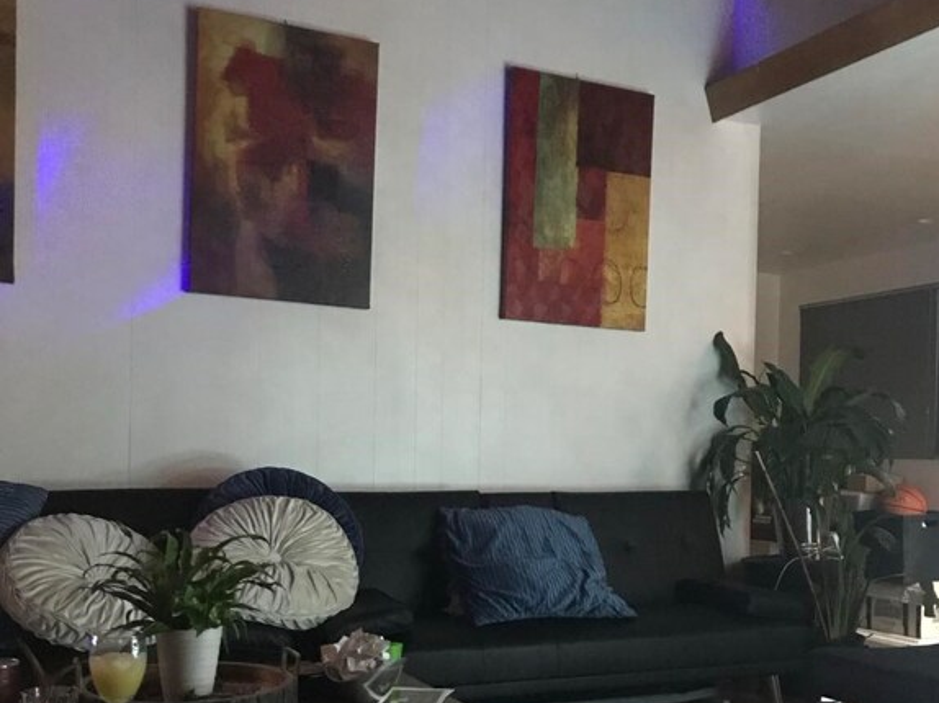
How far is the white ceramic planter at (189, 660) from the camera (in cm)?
222.5
